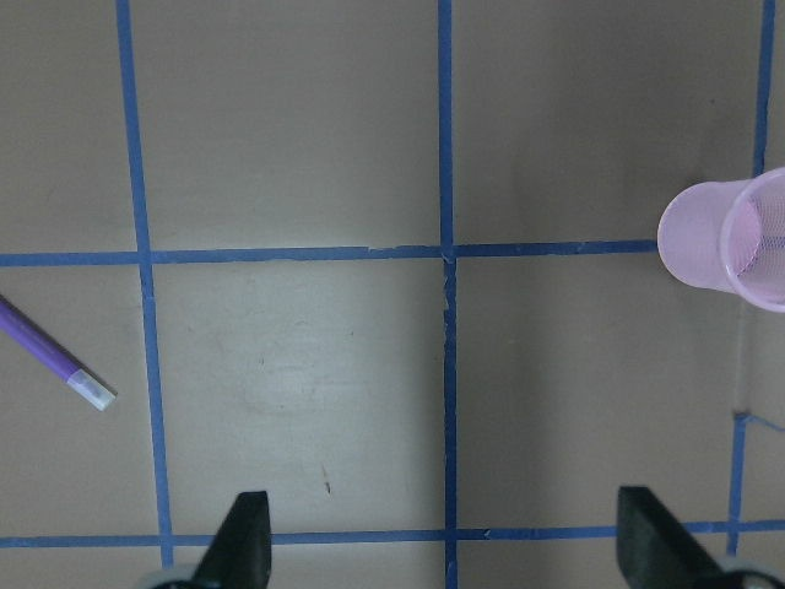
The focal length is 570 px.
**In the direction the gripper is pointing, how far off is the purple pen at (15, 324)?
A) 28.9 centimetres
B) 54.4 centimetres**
A)

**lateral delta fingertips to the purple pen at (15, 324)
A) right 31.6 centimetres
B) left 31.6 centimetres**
B)

